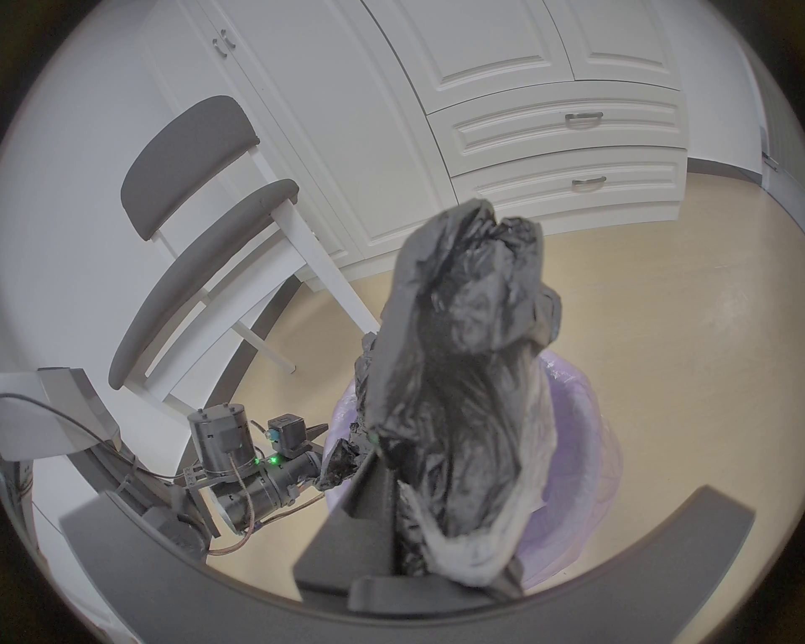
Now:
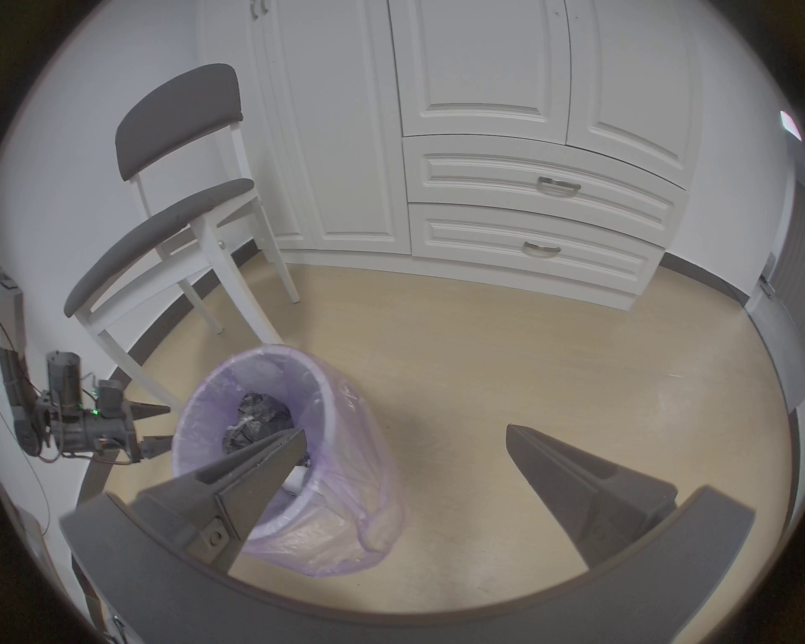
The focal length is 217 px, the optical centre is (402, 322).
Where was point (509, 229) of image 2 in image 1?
[554, 172]
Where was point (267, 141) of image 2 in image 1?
[283, 168]
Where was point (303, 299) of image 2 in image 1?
[371, 310]
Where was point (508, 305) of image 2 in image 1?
[577, 247]
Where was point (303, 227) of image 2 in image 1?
[345, 242]
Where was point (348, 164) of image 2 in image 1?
[378, 160]
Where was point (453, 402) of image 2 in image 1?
[581, 348]
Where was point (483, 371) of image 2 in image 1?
[591, 311]
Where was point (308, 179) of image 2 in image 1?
[339, 190]
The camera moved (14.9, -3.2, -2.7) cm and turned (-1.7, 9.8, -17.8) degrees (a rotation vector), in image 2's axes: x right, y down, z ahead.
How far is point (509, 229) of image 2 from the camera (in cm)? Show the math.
Same point in image 1: (554, 172)
Lens distortion: too large to triangulate
Depth ≈ 54.2 cm
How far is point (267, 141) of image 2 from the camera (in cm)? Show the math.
Same point in image 1: (283, 168)
Lens distortion: too large to triangulate
Depth ≈ 52.9 cm
